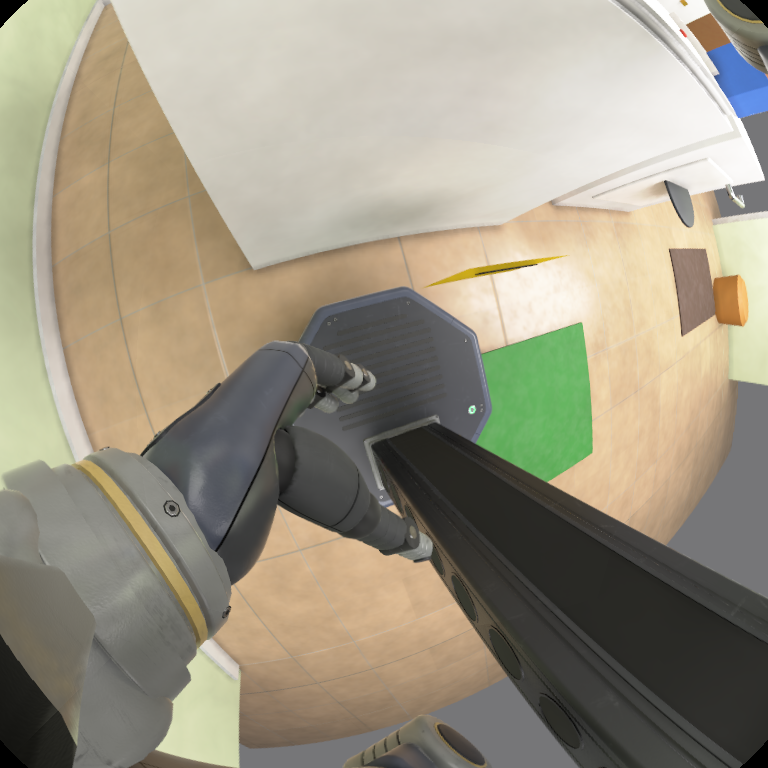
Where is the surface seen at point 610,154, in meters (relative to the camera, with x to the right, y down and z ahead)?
(0.457, -0.463, 0.398)

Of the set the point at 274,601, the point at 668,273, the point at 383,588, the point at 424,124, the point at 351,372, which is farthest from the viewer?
the point at 668,273

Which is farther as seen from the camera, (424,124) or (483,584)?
(424,124)

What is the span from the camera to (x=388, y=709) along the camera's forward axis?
1.225 m

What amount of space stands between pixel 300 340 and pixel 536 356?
0.859 metres

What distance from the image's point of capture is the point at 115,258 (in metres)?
0.673

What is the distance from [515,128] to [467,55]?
0.201 metres

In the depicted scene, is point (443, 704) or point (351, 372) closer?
point (351, 372)

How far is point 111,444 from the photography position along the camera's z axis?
73.7 centimetres

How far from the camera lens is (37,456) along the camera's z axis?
462mm

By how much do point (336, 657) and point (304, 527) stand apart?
794mm

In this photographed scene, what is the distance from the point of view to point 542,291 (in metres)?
1.067

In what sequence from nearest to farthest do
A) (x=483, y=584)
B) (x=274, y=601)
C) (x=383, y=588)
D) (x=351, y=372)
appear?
1. (x=351, y=372)
2. (x=483, y=584)
3. (x=274, y=601)
4. (x=383, y=588)

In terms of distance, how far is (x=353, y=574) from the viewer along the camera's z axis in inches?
39.79

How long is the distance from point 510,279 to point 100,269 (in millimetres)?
1390

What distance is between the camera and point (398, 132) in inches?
12.64

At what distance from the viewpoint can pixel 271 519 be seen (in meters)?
0.082

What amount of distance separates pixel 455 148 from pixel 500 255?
0.687 m

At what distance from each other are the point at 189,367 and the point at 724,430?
4741 mm

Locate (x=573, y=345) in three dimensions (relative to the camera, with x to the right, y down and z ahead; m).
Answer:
(0.775, -0.157, 1.126)

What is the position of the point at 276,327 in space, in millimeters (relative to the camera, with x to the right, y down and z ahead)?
(-303, -159, 846)

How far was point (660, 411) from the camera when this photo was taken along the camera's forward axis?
1442 mm

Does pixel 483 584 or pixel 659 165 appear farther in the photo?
pixel 659 165
